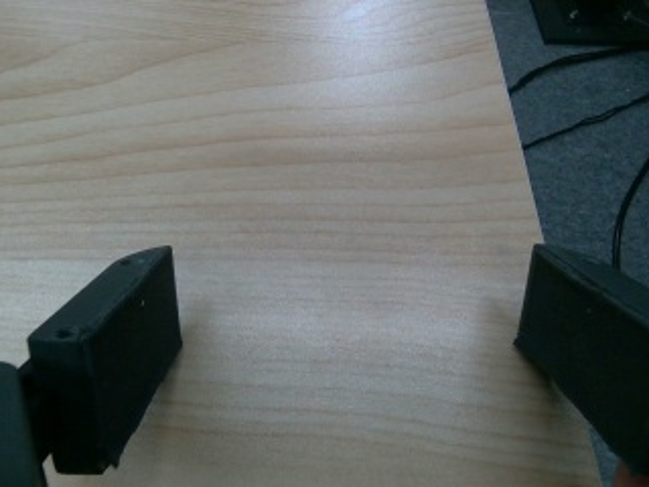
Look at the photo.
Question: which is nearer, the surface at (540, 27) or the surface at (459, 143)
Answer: Comparing the surface at (540, 27) with the surface at (459, 143), the nearer to the camera is the surface at (459, 143).

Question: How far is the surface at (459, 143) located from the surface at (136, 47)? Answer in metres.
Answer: From the surface at (459, 143) to the surface at (136, 47) it is 0.113 metres.

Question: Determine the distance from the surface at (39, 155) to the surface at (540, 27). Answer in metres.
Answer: distance from the surface at (39, 155) to the surface at (540, 27) is roughly 1.414 metres

